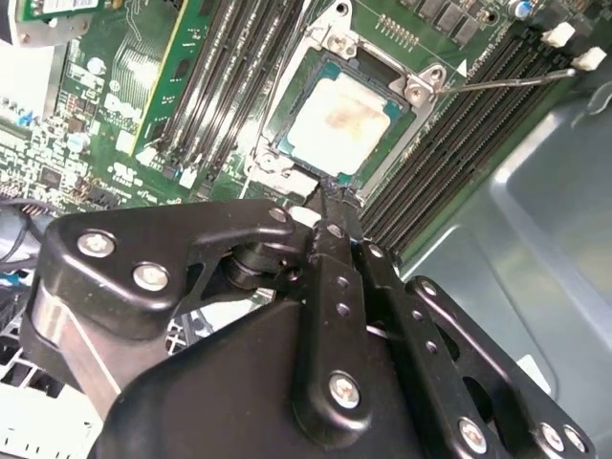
Query: i need the depth for the surface at x=507, y=122
(in cm)
Result: approx. 19.9 centimeters
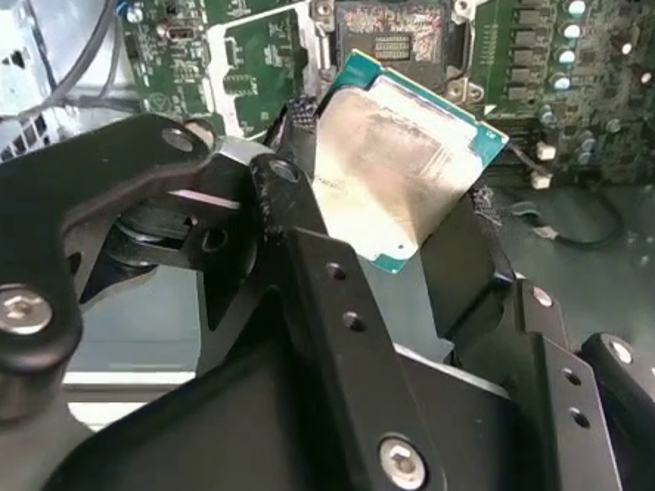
Query: i need the depth for the surface at x=304, y=347
(in cm)
Result: approx. 7.6 centimeters
